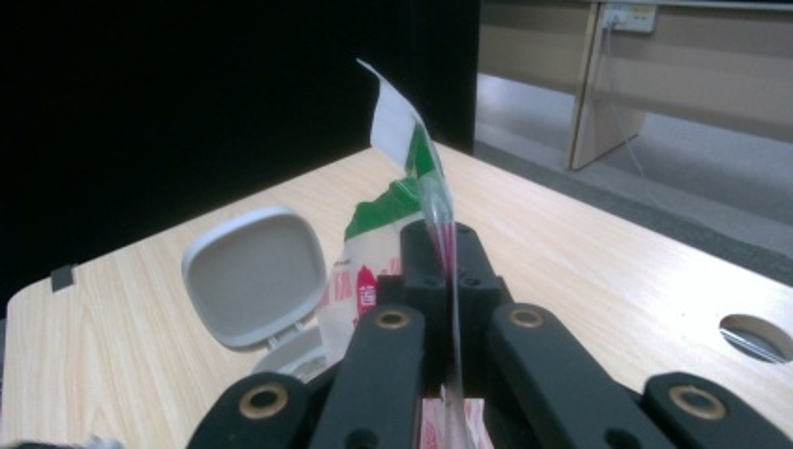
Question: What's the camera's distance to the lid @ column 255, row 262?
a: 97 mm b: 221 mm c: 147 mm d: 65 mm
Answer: b: 221 mm

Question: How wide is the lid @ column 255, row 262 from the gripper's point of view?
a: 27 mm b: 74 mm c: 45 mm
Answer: b: 74 mm

